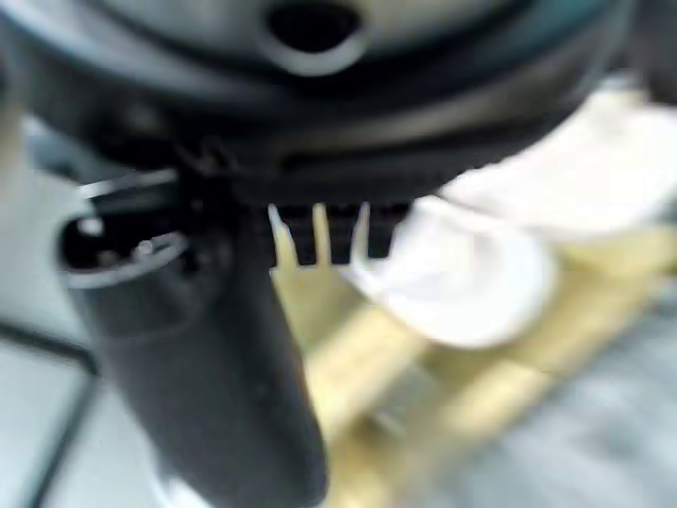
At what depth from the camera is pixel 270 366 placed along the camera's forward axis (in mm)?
61

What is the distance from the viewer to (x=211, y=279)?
0.050 m

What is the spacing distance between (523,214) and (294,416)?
7.47 inches

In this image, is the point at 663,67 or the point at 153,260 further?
the point at 663,67

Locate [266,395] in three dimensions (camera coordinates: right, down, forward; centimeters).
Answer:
(-1.4, 2.5, 6.1)

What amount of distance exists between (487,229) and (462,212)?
19 millimetres

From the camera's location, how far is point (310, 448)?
7.7cm

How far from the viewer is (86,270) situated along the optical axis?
0.044 m

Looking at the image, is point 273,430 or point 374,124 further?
point 273,430

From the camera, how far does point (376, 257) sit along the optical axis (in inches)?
5.20

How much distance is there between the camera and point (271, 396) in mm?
62

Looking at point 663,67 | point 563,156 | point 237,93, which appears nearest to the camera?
point 237,93

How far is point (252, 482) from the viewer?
7.0 cm

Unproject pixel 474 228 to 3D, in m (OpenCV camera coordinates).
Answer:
(0.092, -0.025, 0.214)

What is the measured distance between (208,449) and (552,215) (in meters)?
0.212

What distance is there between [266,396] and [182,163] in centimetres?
4.4

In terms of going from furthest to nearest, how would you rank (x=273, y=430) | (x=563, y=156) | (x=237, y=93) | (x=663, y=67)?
1. (x=563, y=156)
2. (x=663, y=67)
3. (x=273, y=430)
4. (x=237, y=93)

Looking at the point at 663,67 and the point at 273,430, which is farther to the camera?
the point at 663,67

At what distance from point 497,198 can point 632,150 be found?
68mm

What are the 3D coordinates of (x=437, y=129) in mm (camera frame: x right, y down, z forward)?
(13, -18, 42)

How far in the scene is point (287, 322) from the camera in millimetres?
69

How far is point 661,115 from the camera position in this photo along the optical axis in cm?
15.9

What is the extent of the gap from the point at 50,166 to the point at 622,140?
0.236m
